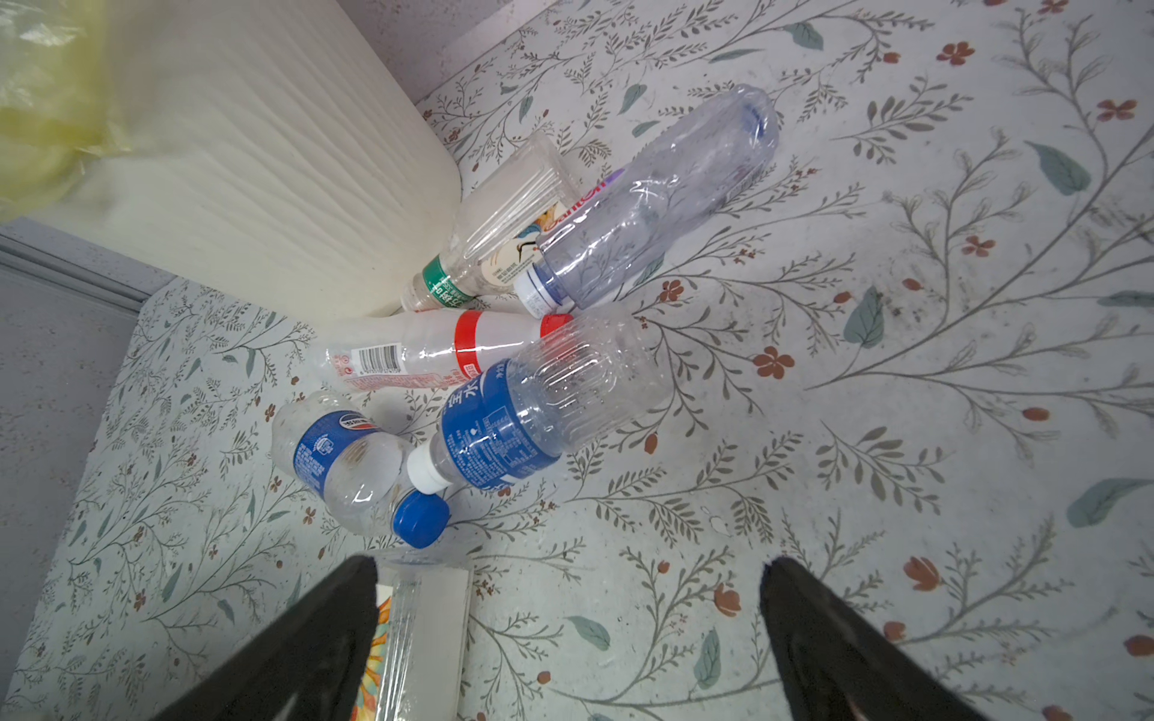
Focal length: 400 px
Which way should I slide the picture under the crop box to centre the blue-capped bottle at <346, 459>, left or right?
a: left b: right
b
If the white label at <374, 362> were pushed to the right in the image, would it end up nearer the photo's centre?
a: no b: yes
b
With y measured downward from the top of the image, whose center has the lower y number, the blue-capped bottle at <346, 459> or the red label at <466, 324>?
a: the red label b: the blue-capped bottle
a
